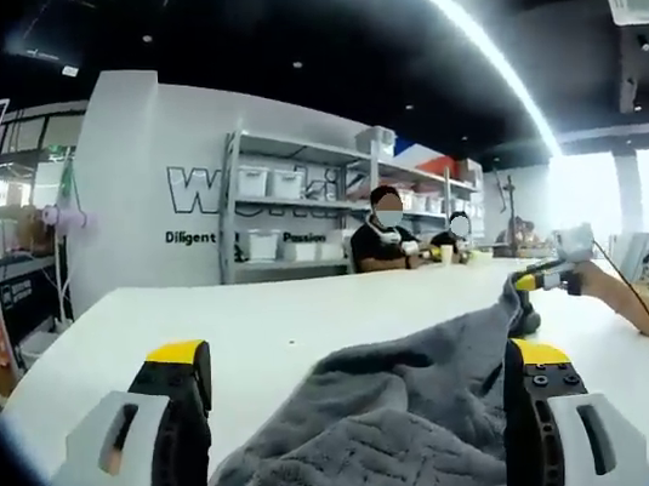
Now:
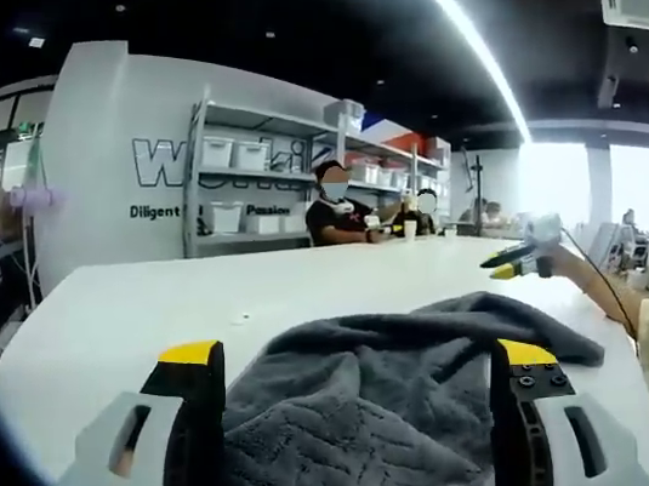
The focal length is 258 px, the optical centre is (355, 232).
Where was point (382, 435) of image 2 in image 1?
[432, 446]
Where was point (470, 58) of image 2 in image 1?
[493, 76]
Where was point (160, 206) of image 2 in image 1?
[196, 232]
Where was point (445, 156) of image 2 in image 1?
[477, 178]
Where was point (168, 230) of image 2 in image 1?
[204, 256]
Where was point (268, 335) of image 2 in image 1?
[314, 358]
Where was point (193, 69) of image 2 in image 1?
[224, 99]
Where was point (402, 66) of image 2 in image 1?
[428, 89]
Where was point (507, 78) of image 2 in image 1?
[530, 91]
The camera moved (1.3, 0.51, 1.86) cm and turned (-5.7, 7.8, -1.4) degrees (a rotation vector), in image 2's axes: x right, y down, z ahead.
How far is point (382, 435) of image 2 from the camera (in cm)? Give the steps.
Same point in image 1: (432, 446)
Lens distortion: too large to triangulate
Depth ≈ 11.6 cm
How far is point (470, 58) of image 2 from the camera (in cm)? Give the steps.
Same point in image 1: (493, 76)
Lens distortion: too large to triangulate
Depth ≈ 236.2 cm
